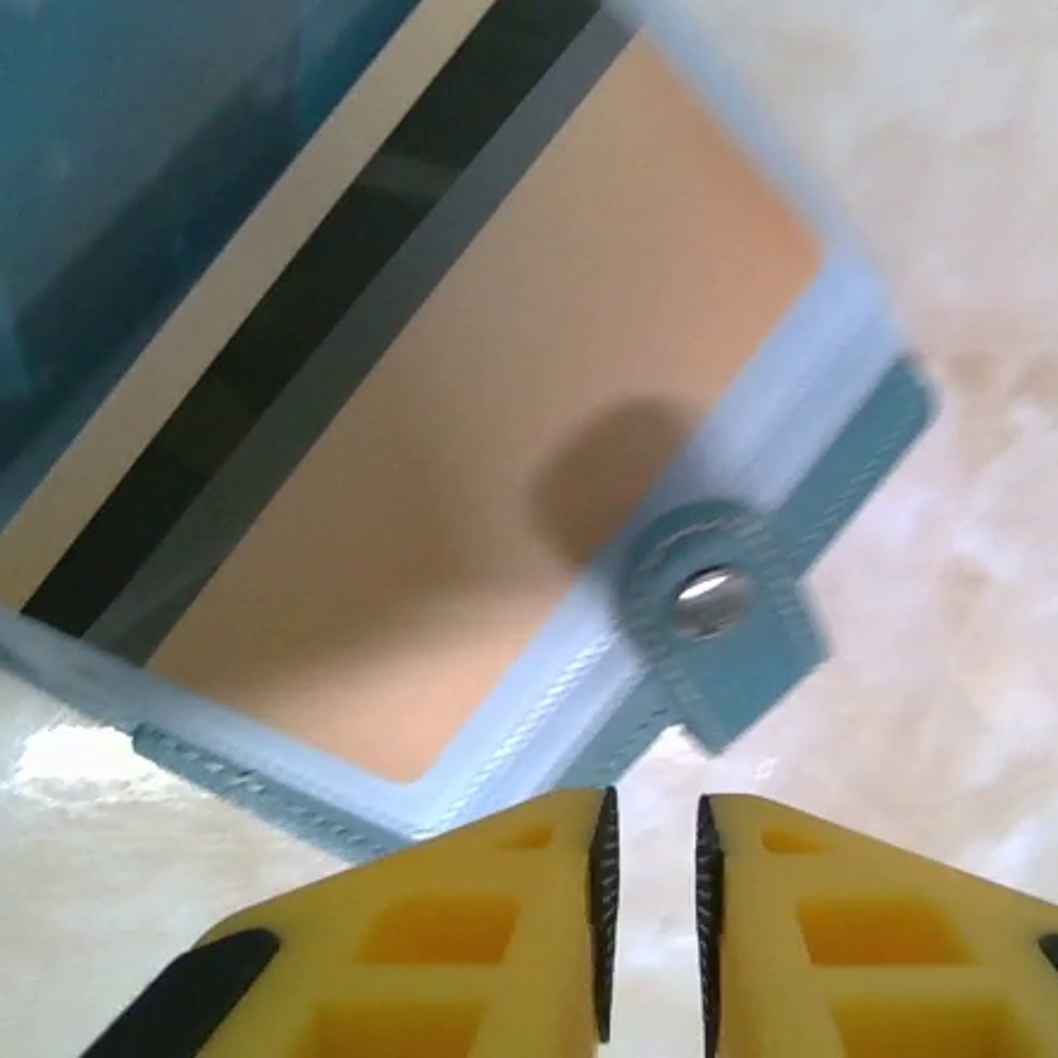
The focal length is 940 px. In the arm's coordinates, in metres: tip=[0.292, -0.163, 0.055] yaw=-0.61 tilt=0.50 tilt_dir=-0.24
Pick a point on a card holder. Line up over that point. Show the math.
Card holder: pixel (775, 630)
Going straight down, the gripper lands at: (543, 694)
Gap right in the picture ≈ 0.027 m
Gap up in the picture ≈ 0.009 m
Picture right, in the arm's axes = (cos(yaw), sin(yaw)) = (cos(-0.61), sin(-0.61)) = (0.820, -0.573)
Picture up, in the arm's axes = (-sin(yaw), cos(yaw)) = (0.573, 0.820)
Move = gap right × picture right + gap up × picture up = 0.027 × (0.820, -0.573) + 0.009 × (0.573, 0.820) = (0.027, -0.008) m
New position = tip + move = (0.292, -0.163) + (0.027, -0.008) = (0.319, -0.171) m
Length of the move = √(0.027² + (-0.008)²) = 0.028 m
Lined up already (within 0.02 m)? 0.028 ≥ 0.02, so no
